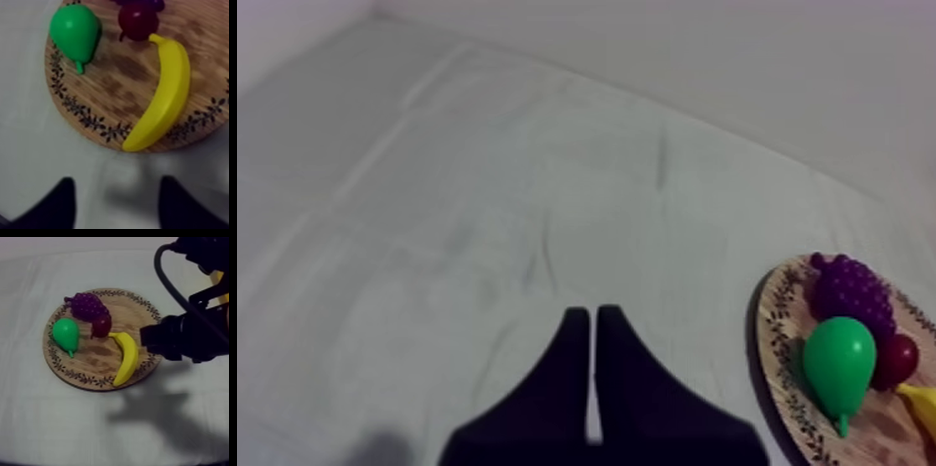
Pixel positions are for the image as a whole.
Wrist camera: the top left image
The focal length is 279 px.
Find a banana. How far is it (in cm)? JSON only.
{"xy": [162, 92], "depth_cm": 28.4}
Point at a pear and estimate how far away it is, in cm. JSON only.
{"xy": [75, 32], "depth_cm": 32.9}
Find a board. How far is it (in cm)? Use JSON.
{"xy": [223, 50], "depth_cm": 29.9}
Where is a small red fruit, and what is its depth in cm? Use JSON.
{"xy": [137, 21], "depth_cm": 31.0}
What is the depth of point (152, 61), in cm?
33.5
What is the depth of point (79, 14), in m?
0.326
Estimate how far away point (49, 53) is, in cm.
38.6
